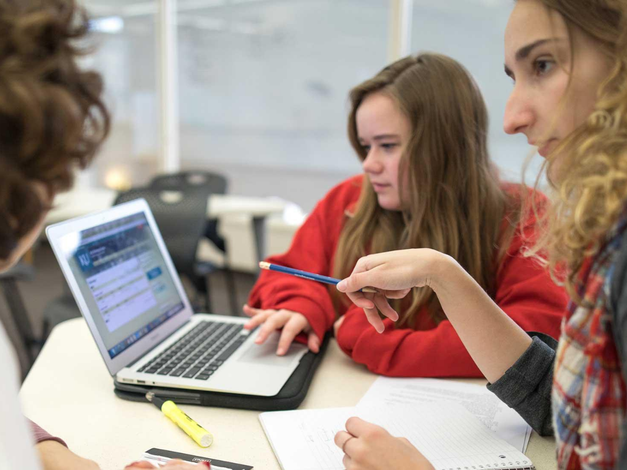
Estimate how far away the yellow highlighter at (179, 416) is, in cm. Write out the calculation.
Edges: (149, 391), (210, 445)
True size: about 11.8 cm
Apparent size = sqrt((210 - 149)^2 + (445 - 391)^2) = 81 px
Focal length: about 590 px
Distance = focal length * true size / apparent size = 590 * 11.8 / 81 = 86.0 cm
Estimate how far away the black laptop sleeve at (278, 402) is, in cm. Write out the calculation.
Edges: (114, 391), (330, 341)
True size: about 34.9 cm
Apparent size = sqrt((330 - 114)^2 + (391 - 341)^2) = 222 px
Distance = focal length * true size / apparent size = 590 * 34.9 / 222 = 92.8 cm
